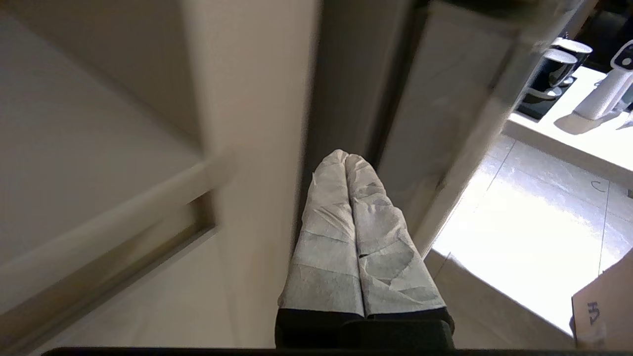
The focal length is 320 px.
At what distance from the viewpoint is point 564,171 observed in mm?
2021

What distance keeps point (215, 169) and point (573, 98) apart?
999mm

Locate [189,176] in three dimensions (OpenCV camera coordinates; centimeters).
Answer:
(-6.2, -0.2, 15.8)

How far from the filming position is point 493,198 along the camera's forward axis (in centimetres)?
174.8

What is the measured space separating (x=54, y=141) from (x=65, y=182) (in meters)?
0.033

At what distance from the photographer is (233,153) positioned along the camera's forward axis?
185 millimetres

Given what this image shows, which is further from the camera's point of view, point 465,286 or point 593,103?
point 465,286

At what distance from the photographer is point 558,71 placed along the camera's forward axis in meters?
0.833

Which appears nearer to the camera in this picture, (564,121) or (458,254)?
(564,121)

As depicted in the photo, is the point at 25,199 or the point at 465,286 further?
the point at 465,286

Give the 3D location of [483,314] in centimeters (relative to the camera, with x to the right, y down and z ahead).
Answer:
(67.6, 53.8, 127.9)

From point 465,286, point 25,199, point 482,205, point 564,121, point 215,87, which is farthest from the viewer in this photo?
point 482,205

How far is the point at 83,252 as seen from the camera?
12.5cm

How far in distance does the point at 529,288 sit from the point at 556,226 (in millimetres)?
500

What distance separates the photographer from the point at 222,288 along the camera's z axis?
9.18 inches

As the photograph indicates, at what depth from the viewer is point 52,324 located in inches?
5.19

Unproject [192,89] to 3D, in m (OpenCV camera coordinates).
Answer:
(-0.057, -0.042, 0.149)

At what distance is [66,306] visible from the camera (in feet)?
0.438

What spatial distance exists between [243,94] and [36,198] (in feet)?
0.329

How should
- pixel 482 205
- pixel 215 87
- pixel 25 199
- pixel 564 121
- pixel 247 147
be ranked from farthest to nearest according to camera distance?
pixel 482 205, pixel 564 121, pixel 247 147, pixel 215 87, pixel 25 199

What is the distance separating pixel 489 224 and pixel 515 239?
13.3 cm

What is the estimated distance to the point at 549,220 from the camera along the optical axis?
169.9 centimetres

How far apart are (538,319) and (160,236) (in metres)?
1.596
